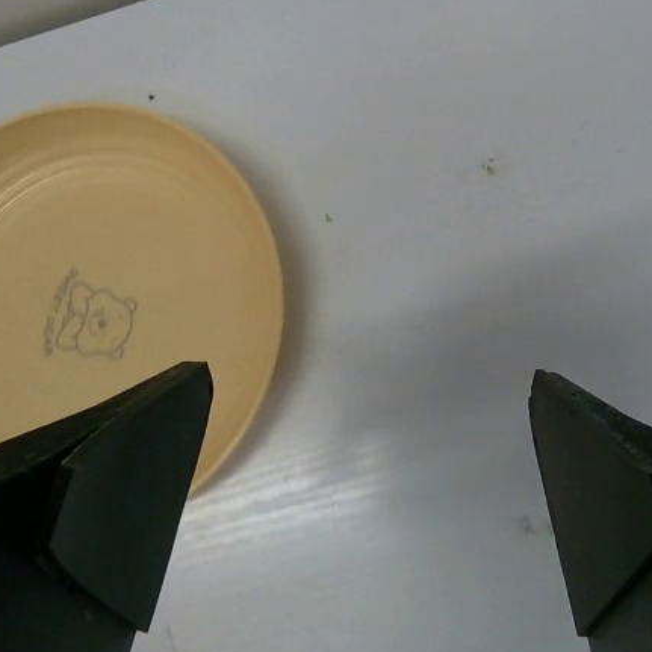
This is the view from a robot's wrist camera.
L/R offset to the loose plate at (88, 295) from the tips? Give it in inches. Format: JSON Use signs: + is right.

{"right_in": -5.7}

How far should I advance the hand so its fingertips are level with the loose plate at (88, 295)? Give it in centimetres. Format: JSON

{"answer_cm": 10.9}

